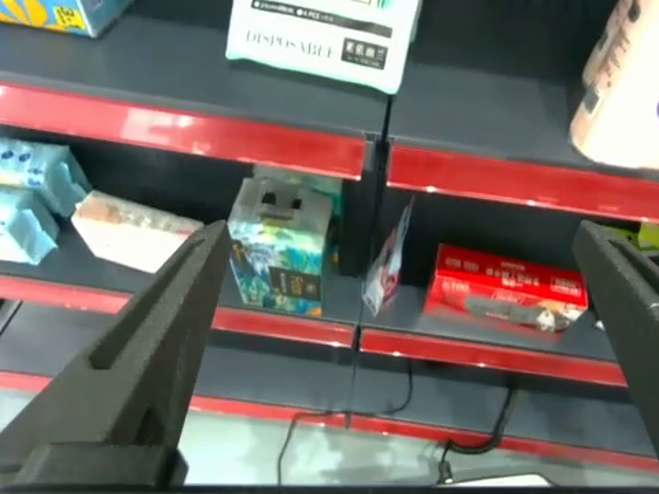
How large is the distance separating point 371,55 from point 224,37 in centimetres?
17.1

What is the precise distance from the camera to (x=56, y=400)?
0.077 meters

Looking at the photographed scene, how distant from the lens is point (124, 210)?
73.4 centimetres

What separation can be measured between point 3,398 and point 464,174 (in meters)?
1.262

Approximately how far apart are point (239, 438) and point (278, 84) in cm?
90.8

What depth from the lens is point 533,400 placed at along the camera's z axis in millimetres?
1040

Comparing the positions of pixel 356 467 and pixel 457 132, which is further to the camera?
pixel 356 467

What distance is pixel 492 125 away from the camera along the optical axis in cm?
43.4

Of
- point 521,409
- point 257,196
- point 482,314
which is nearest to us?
point 257,196

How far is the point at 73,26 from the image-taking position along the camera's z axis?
18.82 inches

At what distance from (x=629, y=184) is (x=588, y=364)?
0.445m

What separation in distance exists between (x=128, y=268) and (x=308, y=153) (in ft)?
1.622

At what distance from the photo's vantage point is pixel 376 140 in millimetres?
423

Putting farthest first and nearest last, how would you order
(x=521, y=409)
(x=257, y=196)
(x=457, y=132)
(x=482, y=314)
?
(x=521, y=409) > (x=482, y=314) > (x=257, y=196) > (x=457, y=132)

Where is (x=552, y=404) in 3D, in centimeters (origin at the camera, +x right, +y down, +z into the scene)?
(54.3, 38.3, 103.6)

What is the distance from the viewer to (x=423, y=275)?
82.0cm

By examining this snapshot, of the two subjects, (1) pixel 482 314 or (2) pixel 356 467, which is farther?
(2) pixel 356 467

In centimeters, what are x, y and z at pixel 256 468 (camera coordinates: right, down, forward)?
(-17.0, 52.2, 106.3)

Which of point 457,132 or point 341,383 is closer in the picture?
point 457,132

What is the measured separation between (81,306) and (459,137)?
66.4 centimetres

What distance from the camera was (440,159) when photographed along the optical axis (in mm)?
416

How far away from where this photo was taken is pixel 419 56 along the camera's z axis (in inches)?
19.73

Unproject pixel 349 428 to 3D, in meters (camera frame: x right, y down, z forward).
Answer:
(0.051, 0.447, 1.092)
